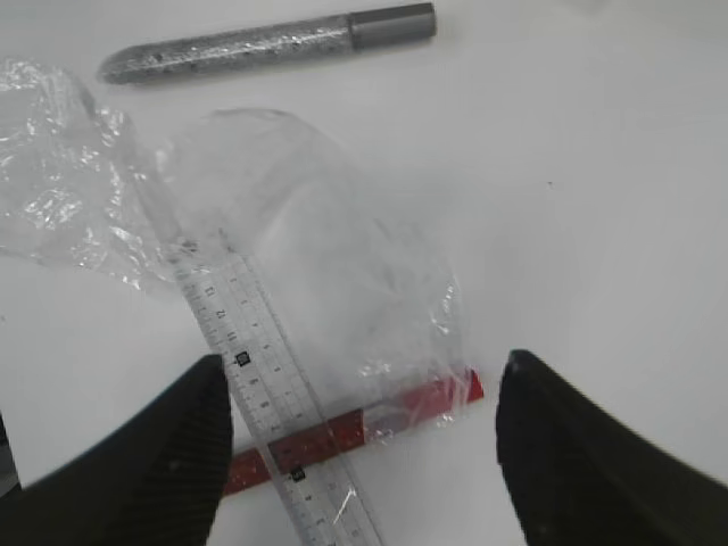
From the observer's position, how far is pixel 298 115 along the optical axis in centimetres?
22.8

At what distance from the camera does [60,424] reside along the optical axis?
0.238 metres

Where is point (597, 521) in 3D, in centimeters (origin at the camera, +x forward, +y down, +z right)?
(7.4, 3.6, 3.1)

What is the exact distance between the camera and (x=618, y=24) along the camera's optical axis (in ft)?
0.742

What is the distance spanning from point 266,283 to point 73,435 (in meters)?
0.105

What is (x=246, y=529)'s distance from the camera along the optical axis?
0.242 metres

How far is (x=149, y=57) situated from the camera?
21.7cm

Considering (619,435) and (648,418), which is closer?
(619,435)

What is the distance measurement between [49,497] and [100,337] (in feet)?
0.593

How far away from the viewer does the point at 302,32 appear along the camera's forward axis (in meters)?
0.215

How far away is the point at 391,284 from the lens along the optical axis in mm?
233

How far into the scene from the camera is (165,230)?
231 mm

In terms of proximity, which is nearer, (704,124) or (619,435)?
(619,435)

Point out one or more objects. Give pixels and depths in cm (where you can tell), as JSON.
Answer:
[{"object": "silver glue pen", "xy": [261, 47], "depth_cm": 21.4}, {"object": "ruler", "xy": [245, 341], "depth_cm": 23.0}, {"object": "clear plastic sheet", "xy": [329, 261]}, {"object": "red glue pen", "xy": [428, 400], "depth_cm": 23.5}]

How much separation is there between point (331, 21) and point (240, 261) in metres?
0.102

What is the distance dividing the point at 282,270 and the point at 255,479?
0.279ft

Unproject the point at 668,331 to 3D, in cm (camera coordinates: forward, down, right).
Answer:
(23.5, 3.3, 12.6)

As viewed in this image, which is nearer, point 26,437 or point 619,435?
point 619,435
